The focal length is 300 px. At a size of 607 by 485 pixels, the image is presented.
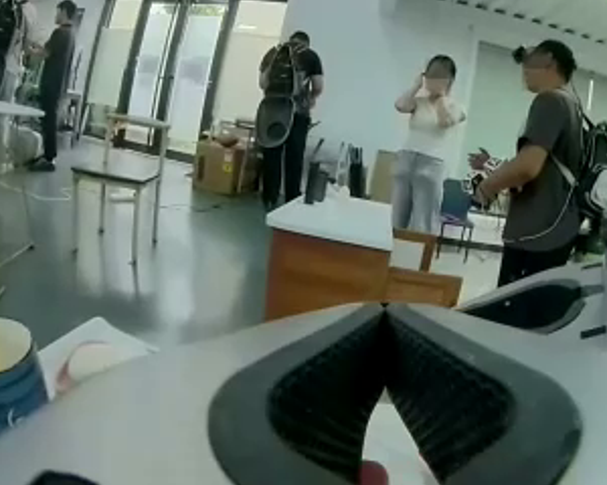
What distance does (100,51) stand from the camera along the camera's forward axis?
13.188 ft

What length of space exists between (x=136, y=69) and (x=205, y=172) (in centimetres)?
253.7

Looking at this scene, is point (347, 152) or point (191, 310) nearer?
point (191, 310)

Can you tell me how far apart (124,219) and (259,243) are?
92.5cm

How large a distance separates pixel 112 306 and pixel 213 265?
0.59 metres

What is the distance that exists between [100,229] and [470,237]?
3200 mm

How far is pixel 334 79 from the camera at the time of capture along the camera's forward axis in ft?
9.93

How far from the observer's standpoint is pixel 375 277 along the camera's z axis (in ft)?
3.13

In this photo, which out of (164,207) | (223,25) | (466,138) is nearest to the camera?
(164,207)

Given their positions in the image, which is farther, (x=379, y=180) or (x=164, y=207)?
(x=379, y=180)

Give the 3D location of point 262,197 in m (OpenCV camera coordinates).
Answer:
(-0.437, -0.461, 3.217)

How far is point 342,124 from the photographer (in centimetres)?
316.5

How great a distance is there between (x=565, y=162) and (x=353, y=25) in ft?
9.64

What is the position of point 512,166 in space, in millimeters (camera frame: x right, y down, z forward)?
(721, -236, 876)

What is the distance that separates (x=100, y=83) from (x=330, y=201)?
4.93m

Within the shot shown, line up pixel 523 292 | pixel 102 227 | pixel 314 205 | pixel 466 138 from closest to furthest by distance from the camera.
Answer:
1. pixel 523 292
2. pixel 314 205
3. pixel 102 227
4. pixel 466 138

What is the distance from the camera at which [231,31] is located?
3.48m

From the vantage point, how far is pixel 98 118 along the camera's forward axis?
4177 millimetres

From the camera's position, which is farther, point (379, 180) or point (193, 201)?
point (379, 180)

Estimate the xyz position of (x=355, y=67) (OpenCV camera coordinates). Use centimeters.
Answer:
(51.0, -189.9, 293.5)

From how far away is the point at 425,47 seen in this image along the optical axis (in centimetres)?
270.4

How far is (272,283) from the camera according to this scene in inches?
41.14

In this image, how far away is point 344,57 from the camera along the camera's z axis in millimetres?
2917
